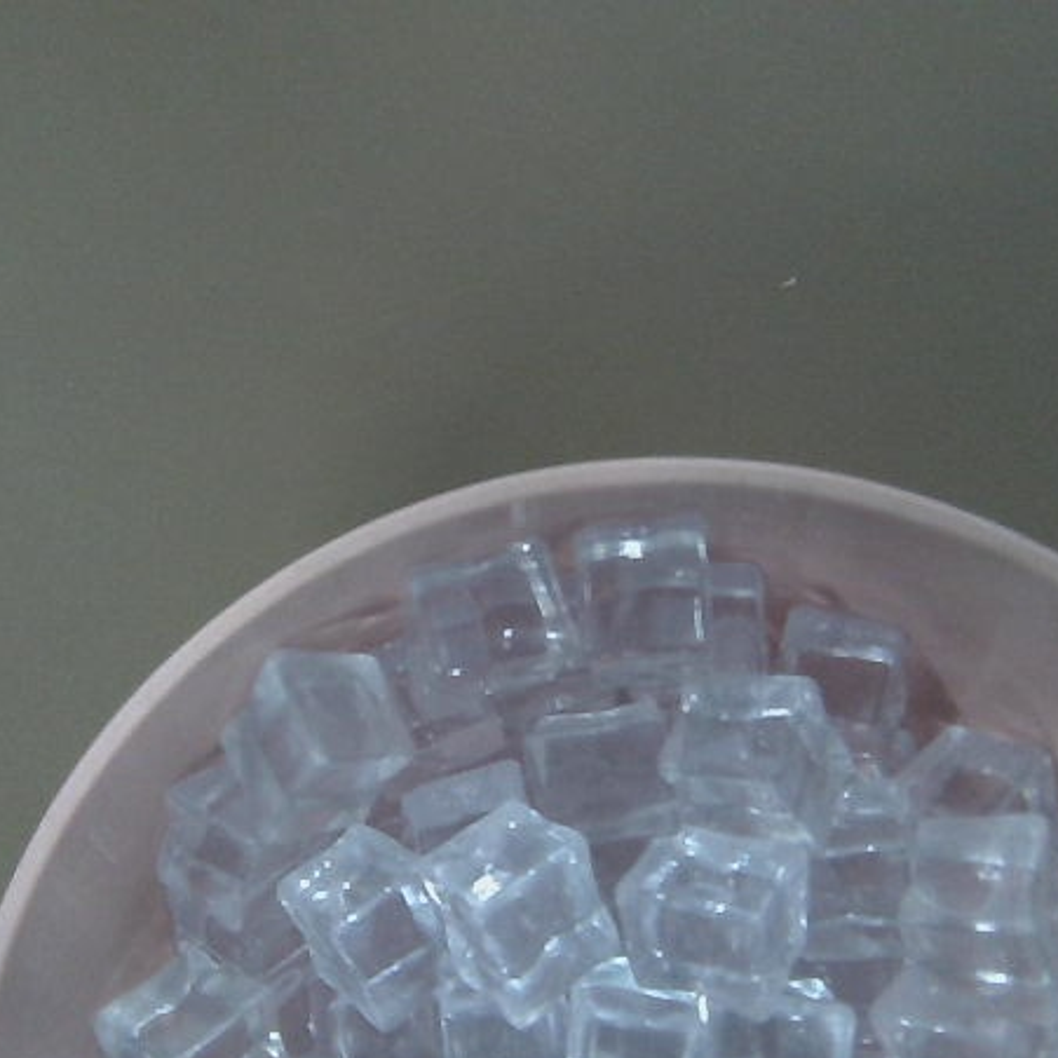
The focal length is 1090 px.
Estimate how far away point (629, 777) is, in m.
0.180
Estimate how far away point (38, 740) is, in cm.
25.2
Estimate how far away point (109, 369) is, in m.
0.252
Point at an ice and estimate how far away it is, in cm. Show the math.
Location: (510, 880)
Endpoints: (469, 829), (570, 982)
Span in the image = √((570 - 469)² + (982 - 829)²) = 183 px
Physical span ≈ 2.8 cm
Distance = focal length · physical span / span in the image = 1090 · 2.8 / 183 = 16.7 cm
